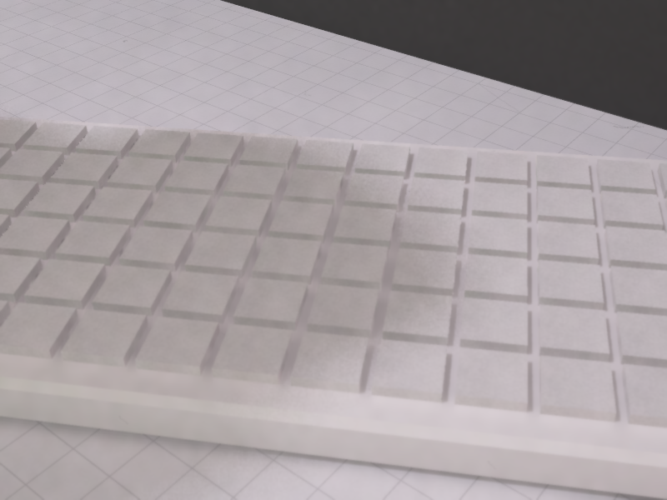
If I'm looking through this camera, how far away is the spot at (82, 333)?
Roughly 8.5 in.
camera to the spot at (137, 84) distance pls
Roughly 14.5 in.
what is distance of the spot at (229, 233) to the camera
Roughly 9.8 in.
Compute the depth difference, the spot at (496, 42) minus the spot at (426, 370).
Roughly 6.0 in.
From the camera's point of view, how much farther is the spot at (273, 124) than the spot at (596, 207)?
Roughly 3.0 in.
